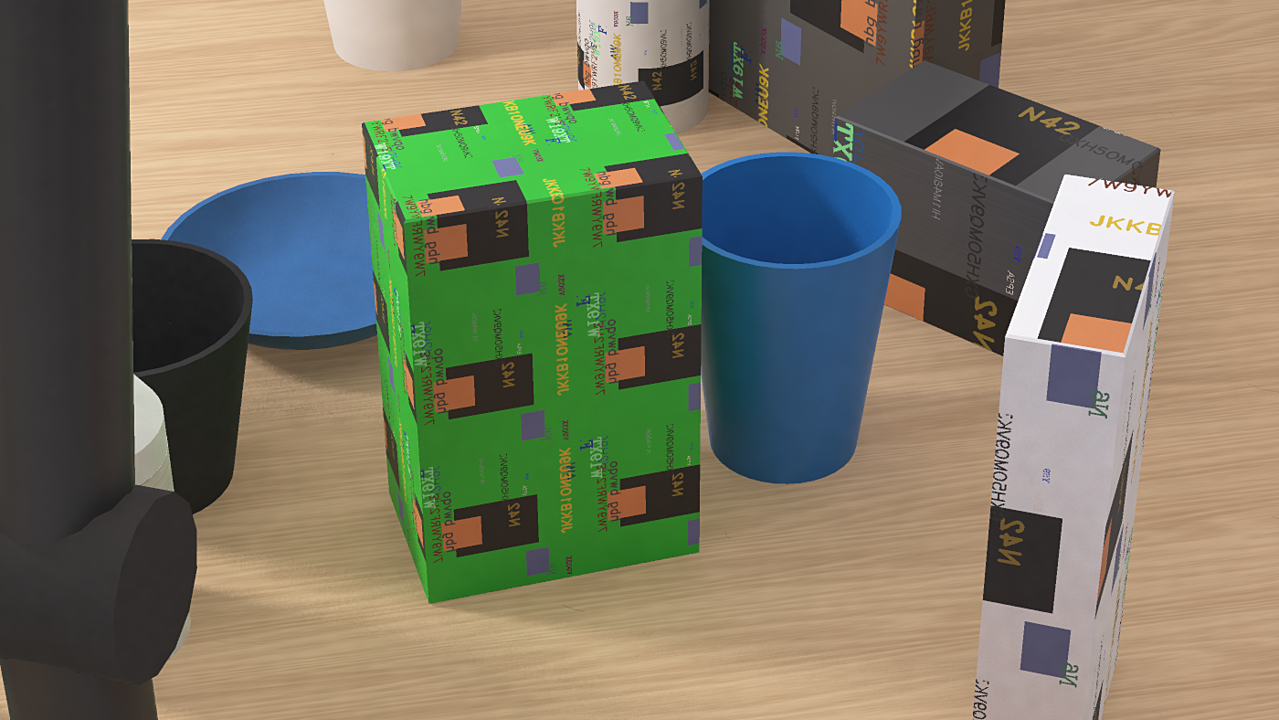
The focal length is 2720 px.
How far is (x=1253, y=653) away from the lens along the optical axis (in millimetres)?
935

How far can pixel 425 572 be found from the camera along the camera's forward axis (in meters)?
0.95

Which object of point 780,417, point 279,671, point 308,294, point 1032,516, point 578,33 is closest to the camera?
point 1032,516

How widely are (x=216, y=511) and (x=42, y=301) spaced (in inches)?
12.54

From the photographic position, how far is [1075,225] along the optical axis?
0.81 m

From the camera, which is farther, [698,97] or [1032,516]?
[698,97]

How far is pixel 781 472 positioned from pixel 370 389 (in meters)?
0.17

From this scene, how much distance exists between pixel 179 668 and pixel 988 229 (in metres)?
0.35

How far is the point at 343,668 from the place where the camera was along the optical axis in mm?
931

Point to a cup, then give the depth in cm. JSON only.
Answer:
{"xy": [791, 316], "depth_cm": 96.1}

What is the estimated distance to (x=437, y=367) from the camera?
903 millimetres

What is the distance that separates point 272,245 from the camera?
1142 mm

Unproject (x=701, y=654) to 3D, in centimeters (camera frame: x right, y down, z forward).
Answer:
(2.1, 10.1, 93.6)

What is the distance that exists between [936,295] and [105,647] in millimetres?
466

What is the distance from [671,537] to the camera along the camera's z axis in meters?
0.97

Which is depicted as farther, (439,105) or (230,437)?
(439,105)

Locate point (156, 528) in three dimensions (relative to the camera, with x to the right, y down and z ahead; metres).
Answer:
(-0.130, 0.045, 0.732)

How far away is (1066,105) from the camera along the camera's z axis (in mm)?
1248
